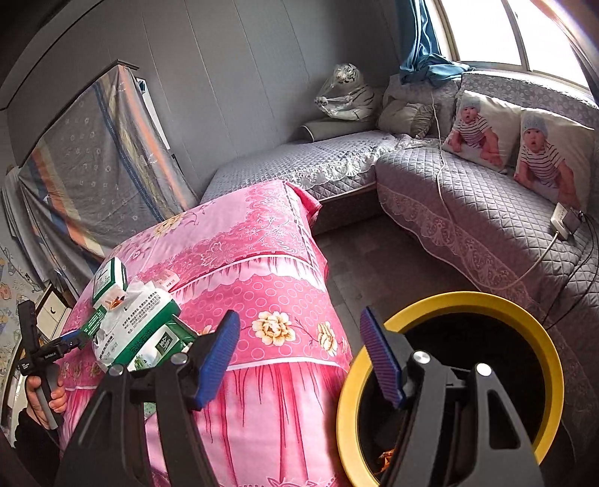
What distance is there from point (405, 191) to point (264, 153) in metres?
1.239

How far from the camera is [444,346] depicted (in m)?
0.244

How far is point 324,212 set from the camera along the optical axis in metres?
1.189

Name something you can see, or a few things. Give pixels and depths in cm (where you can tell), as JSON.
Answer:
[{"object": "draped cloth", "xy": [97, 157]}, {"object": "grey quilted corner sofa", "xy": [467, 198], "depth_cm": 55.1}, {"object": "yellow-rimmed black bin", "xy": [539, 337]}]

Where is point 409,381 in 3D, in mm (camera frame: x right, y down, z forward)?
(39, 45, 66)

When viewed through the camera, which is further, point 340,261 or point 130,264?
point 340,261

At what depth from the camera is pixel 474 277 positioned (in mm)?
559

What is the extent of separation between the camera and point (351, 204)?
1182mm

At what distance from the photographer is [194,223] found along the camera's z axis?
0.558 metres

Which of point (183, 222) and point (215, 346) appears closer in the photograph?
point (215, 346)

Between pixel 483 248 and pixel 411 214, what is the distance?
0.384m

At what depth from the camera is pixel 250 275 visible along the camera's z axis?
327mm

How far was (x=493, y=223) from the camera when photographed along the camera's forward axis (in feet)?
1.487

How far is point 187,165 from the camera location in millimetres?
1731

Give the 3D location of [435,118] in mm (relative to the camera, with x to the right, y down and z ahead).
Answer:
(835, -839, 1048)

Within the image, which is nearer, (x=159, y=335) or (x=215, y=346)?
(x=215, y=346)

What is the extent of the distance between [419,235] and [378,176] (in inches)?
14.86

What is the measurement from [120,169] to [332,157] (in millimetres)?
1403
